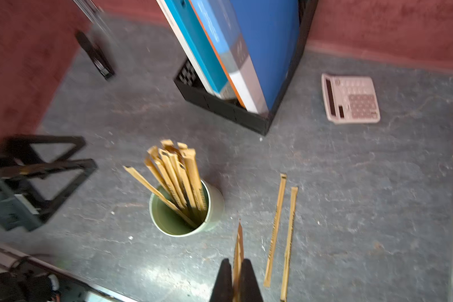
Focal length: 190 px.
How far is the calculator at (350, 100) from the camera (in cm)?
48.9
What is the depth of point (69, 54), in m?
0.647
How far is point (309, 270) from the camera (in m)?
0.429
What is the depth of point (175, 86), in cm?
57.1
